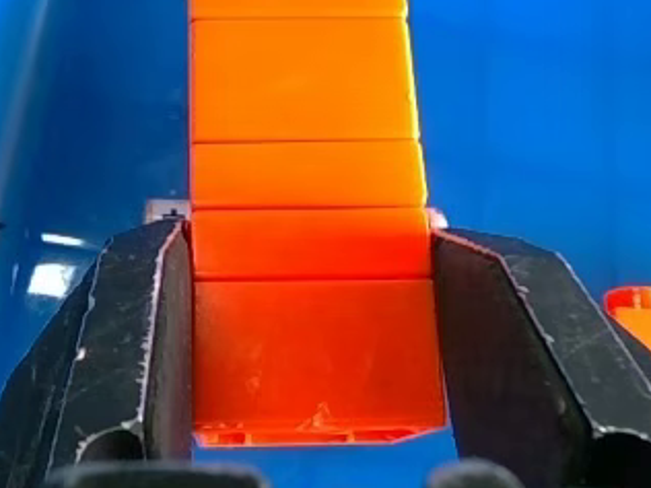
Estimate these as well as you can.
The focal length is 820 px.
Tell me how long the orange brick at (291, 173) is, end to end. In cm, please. 3.0 cm
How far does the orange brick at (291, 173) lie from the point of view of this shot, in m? 0.105 m
